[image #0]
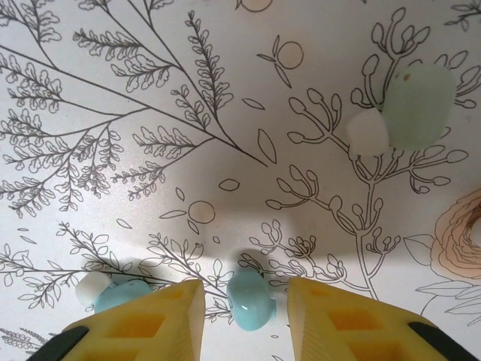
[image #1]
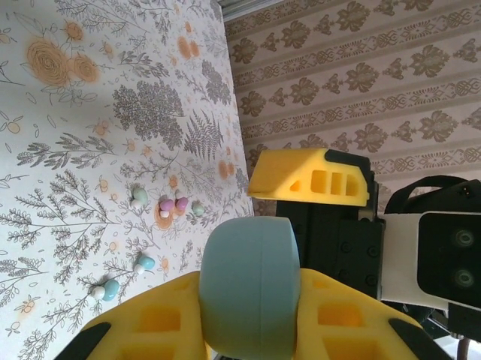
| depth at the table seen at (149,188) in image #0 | 3.7 inches. |
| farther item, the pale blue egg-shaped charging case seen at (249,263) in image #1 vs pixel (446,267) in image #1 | Pixel (446,267) in image #1. |
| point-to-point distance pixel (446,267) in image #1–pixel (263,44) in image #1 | 28.7 inches. |
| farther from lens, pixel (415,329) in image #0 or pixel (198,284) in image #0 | Pixel (198,284) in image #0. |
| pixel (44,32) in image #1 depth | 11.0 inches. |
